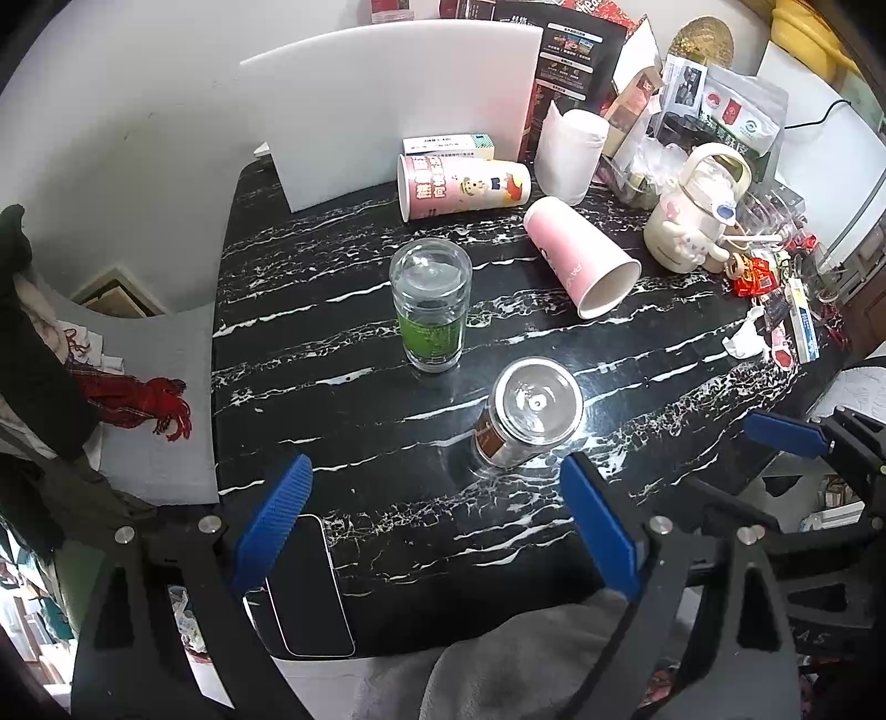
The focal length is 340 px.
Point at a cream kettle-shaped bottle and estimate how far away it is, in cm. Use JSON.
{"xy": [687, 223], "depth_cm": 32.2}
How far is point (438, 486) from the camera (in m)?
0.304
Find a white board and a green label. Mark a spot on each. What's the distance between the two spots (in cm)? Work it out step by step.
White board: pixel (336, 101), depth ≈ 33.0 cm
Green label: pixel (432, 343), depth ≈ 28.9 cm
Difference across the image ≈ 33.6 cm
Depth difference = 33.0 − 28.9 = 4.1 cm
Straight-line distance = √(difference across the image² + depth difference²) = √(33.6² + 4.1²) = 33.8 cm
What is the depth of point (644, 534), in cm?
6.8
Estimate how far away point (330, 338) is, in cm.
36.9
